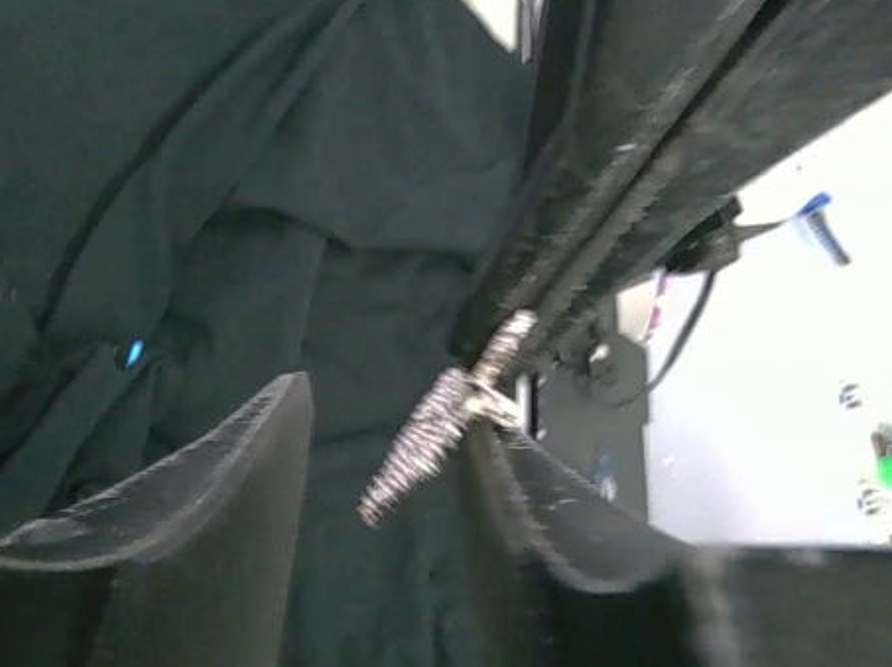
The garment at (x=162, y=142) — how far ahead of the fingertips along the approach axis (centimeters)? Answer: approximately 21.2 centimetres
In the photo, does the garment appear to the left of the hand? Answer: yep
